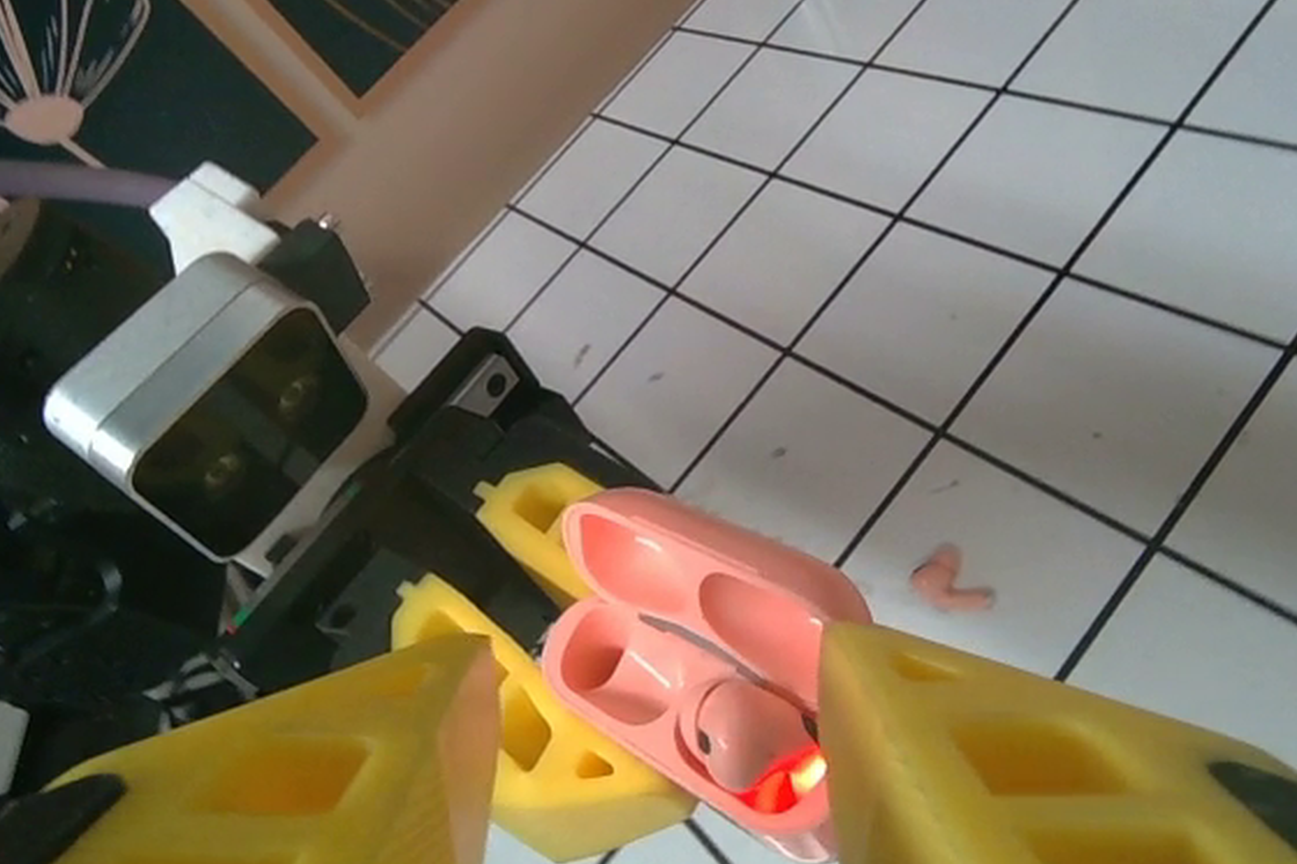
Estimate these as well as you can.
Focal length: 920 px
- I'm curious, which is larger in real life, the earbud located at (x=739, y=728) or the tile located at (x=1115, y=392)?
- The tile
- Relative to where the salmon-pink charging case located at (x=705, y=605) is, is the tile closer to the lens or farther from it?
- Farther
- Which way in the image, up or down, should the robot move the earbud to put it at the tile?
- Up
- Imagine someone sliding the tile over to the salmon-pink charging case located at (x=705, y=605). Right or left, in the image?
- Left
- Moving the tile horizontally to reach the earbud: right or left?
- Left
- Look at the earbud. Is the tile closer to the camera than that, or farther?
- Farther
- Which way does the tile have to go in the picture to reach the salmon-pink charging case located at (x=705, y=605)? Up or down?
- Down
